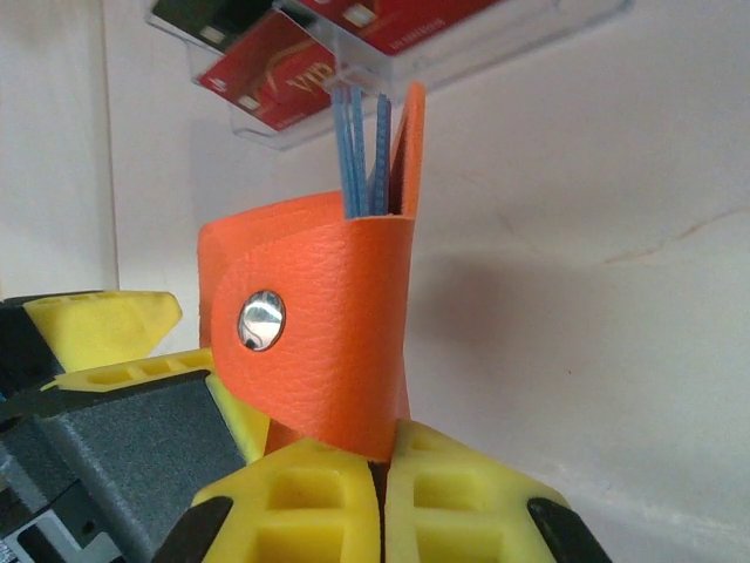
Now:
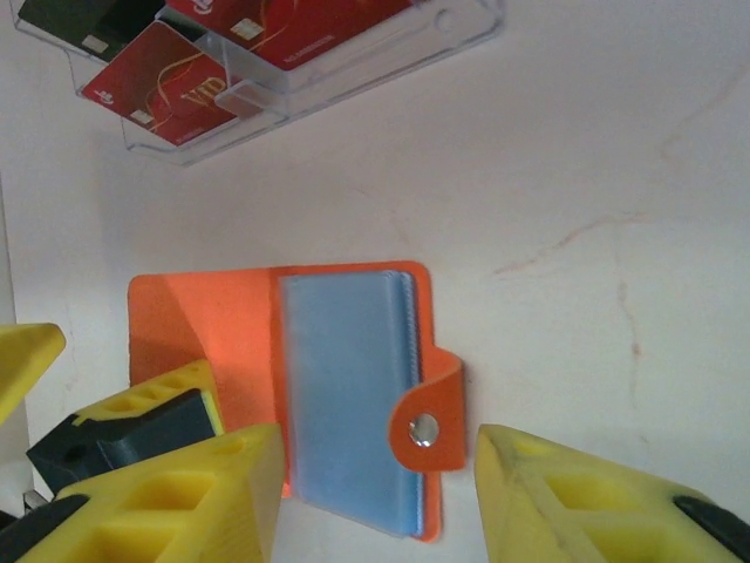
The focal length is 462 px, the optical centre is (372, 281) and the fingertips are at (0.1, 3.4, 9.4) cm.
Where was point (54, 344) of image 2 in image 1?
[171, 313]
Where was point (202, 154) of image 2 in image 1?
[300, 139]
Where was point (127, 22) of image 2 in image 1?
[242, 13]
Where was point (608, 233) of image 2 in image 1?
[745, 224]
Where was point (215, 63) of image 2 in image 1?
[325, 50]
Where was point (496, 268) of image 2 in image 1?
[607, 257]
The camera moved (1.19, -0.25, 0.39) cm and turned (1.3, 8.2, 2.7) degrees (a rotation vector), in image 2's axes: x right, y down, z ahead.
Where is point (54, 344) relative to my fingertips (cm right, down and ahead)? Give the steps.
Same point in image 1: (171, 313)
Lens distortion: too large to triangulate
Depth by eye: about 23.5 cm
Right of the camera: about -16.4 cm
Down from the camera: about 3.2 cm
From the fingertips = (right, down, depth) - fingertips = (-16.4, 3.2, 23.5) - (0.1, 3.4, 9.4) = (-16.5, -0.2, 14.1) cm
Is that point where the fingertips would close? no
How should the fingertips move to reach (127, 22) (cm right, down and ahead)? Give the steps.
Same point in image 1: (242, 13)
Lens distortion: small, but the parallax is too slight for a reliable depth
Depth by eye: about 19.5 cm
Right of the camera: about -10.5 cm
Down from the camera: about -11.1 cm
From the fingertips = (right, down, depth) - fingertips = (-10.5, -11.1, 19.5) - (0.1, 3.4, 9.4) = (-10.6, -14.5, 10.1) cm
Is that point where the fingertips would close? no
